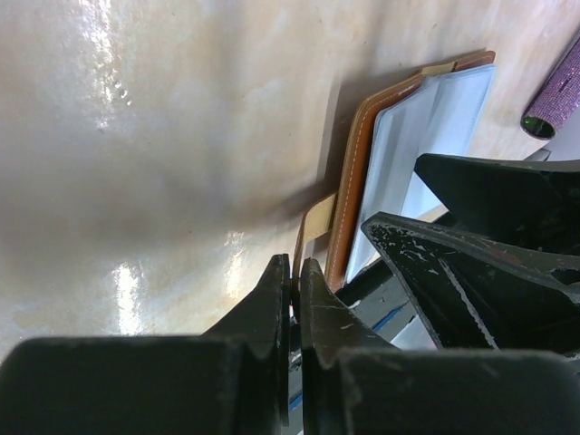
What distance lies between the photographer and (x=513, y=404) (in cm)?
2.9

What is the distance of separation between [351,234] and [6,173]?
0.458 feet

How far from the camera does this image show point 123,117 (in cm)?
9.4

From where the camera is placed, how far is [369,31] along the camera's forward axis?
14.8 centimetres

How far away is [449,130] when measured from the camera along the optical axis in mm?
234

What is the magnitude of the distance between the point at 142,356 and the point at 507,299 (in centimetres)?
15.6

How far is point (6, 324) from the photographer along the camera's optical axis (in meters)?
0.10

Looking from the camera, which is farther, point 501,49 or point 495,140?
point 495,140

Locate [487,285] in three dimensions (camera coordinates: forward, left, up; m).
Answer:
(0.155, -0.079, -0.027)

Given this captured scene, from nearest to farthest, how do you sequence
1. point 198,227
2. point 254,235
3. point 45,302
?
point 45,302
point 198,227
point 254,235

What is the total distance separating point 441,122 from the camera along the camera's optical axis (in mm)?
218

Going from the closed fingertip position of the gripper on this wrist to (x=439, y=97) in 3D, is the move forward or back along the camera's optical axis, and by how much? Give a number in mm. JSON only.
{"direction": "forward", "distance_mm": 51}

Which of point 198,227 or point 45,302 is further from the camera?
point 198,227

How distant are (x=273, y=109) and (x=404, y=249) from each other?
85 millimetres

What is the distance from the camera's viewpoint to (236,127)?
0.398 feet

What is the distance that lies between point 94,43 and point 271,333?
70mm

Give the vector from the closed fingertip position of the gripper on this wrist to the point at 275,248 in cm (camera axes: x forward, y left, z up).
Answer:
(2.3, 0.8, 0.6)

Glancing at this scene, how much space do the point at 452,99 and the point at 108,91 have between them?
0.606ft

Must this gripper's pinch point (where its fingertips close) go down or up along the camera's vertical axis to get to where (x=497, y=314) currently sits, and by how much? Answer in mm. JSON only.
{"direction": "down", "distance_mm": 20}

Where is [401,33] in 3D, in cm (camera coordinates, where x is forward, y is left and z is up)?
(16.4, -4.7, 7.8)

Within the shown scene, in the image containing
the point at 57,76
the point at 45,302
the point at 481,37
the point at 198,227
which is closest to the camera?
the point at 57,76

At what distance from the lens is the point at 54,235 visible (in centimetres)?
9.5

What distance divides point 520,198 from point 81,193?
20.3 cm

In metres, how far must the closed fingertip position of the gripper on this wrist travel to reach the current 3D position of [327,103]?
0.06

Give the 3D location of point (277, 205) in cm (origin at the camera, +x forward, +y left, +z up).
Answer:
(15.8, 0.5, 0.5)

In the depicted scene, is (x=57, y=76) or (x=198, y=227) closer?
(x=57, y=76)

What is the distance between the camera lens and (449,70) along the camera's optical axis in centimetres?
20.4
